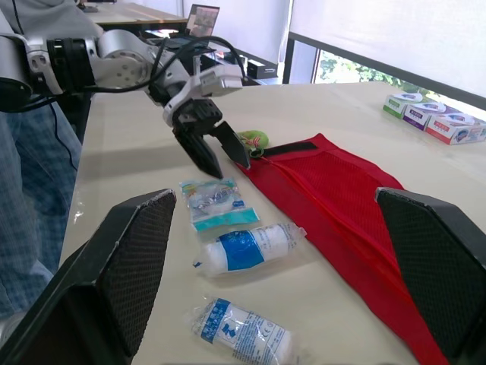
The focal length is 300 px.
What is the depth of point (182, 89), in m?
0.346
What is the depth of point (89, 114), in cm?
56.3
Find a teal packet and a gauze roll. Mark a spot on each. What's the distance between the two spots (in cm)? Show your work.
Teal packet: at (215, 201), depth ~ 36.5 cm
Gauze roll: at (240, 250), depth ~ 27.2 cm
Offset across the image ~ 5.1 cm
Depth offset = 36.5 - 27.2 = 9.3 cm
Straight-line distance = sqrt(offset across the image**2 + depth offset**2) = sqrt(5.1**2 + 9.3**2) = 10.6 cm
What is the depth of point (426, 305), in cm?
7.5
